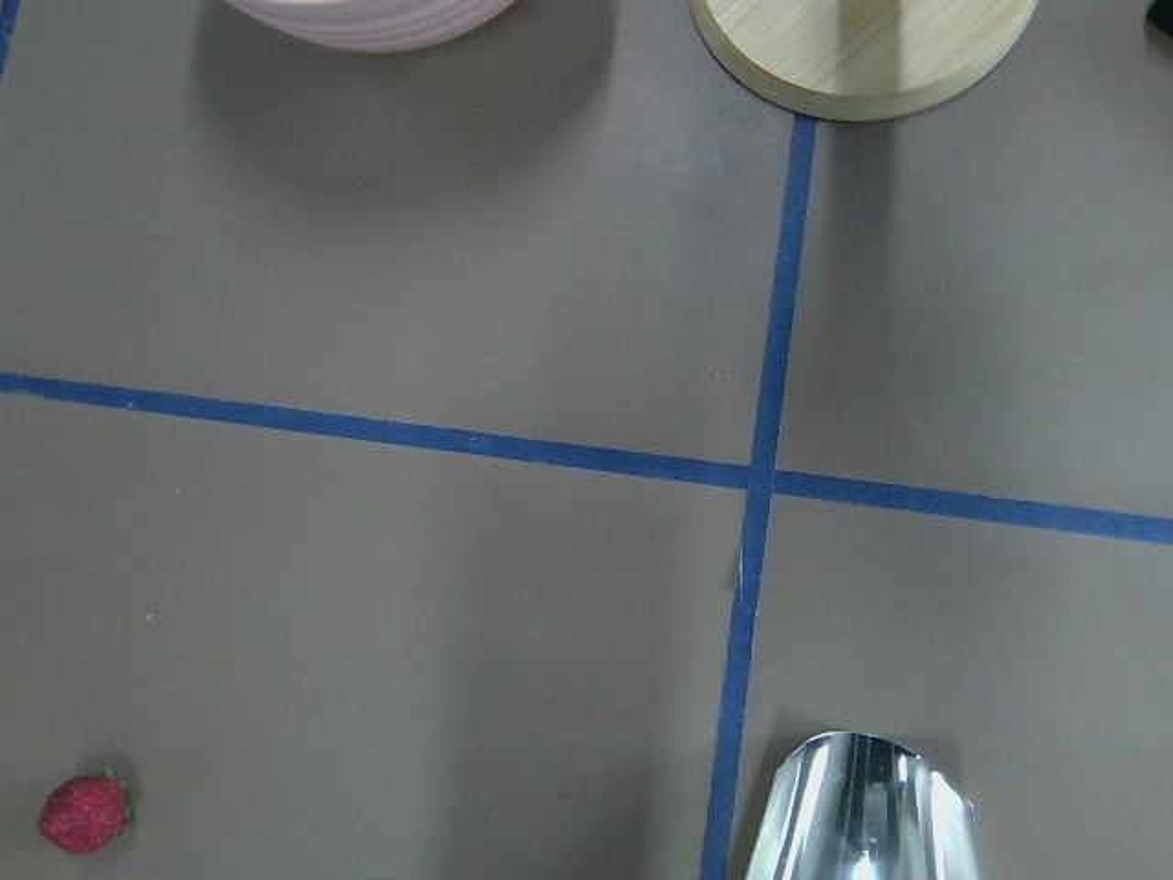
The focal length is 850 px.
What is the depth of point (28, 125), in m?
0.42
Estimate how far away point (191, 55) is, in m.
0.41
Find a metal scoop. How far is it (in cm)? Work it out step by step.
Position in the image: (862, 807)
Endpoints: (767, 805), (974, 805)
Size in pixels = 974 − 767 = 207 px
True size ≈ 7.6 cm
Distance from the camera = focal length × true size ÷ size in pixels = 850 × 7.6 ÷ 207 = 31.2 cm
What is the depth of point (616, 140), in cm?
37.6
